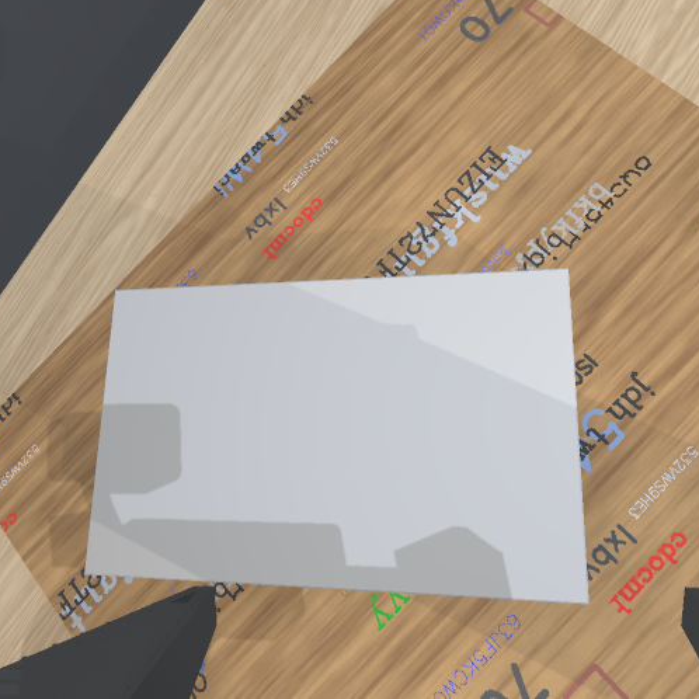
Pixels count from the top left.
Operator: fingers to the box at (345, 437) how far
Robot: approximately 4.4 inches
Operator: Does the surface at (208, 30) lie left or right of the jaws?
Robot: left
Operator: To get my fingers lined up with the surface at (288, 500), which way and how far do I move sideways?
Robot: left by 2.3 inches
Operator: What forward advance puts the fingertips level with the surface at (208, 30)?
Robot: approximately 11.3 inches
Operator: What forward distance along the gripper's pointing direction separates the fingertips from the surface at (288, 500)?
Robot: approximately 4.0 inches
